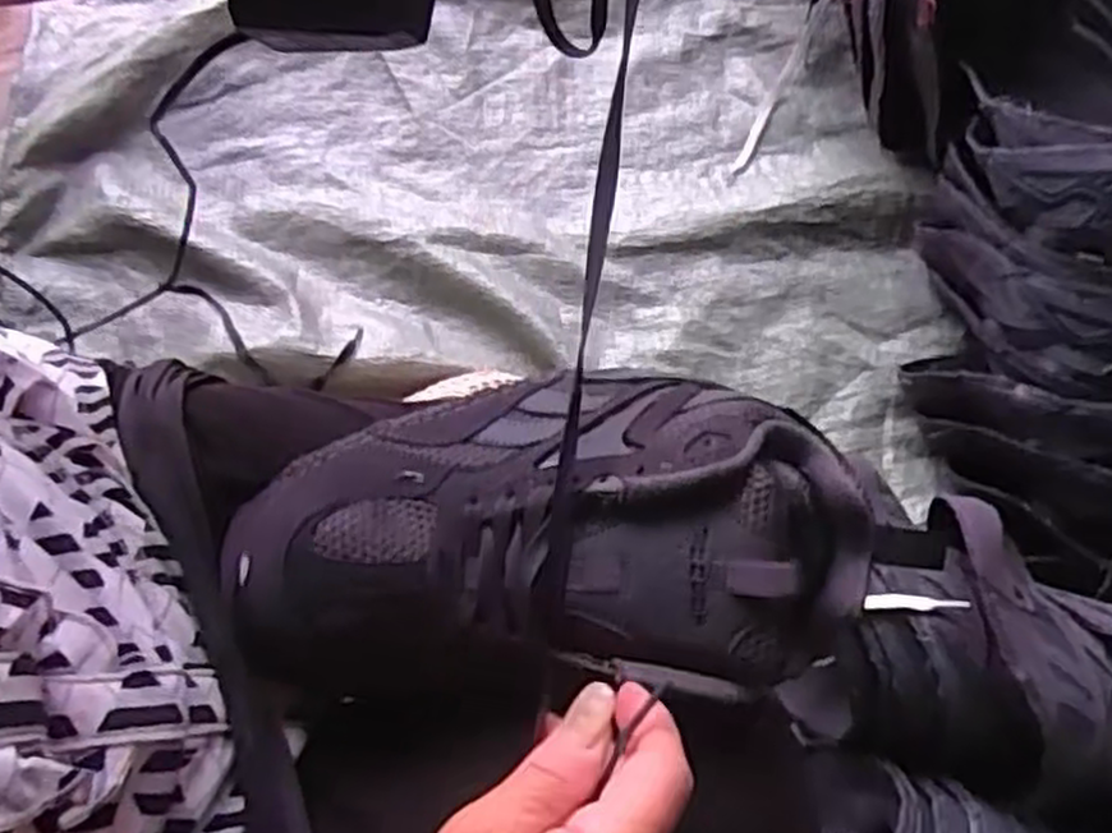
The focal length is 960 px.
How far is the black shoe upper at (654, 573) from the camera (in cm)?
36.0
